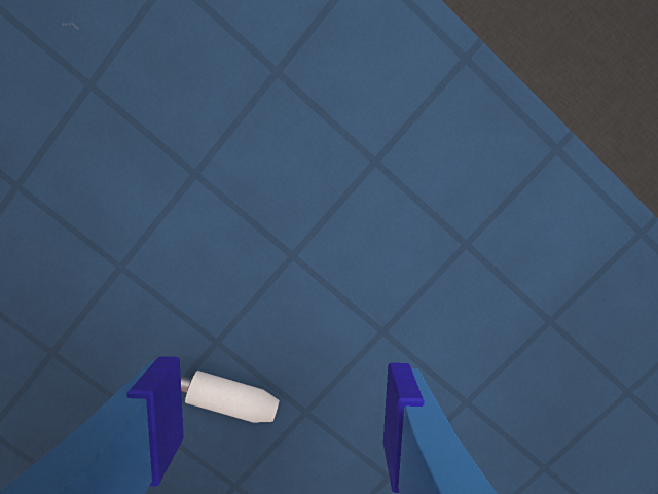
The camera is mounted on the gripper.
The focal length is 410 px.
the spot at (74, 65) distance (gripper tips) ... 0.130 metres.
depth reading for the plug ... 0.149 metres.
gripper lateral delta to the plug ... Left: 0.025 metres.
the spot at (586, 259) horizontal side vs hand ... Right.
